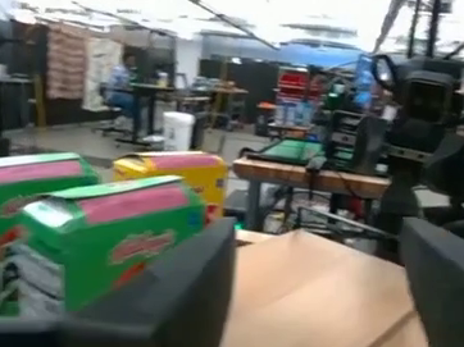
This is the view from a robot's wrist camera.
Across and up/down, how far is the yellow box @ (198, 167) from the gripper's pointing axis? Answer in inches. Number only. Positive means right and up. -3.0, -1.9
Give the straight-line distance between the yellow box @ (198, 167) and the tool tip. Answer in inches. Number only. 8.3
